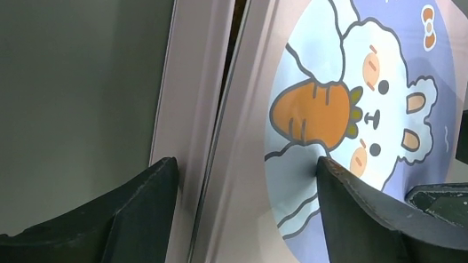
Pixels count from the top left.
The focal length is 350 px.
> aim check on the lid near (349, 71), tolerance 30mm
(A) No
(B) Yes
(A) No
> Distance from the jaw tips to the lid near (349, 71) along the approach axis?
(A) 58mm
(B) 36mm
(B) 36mm
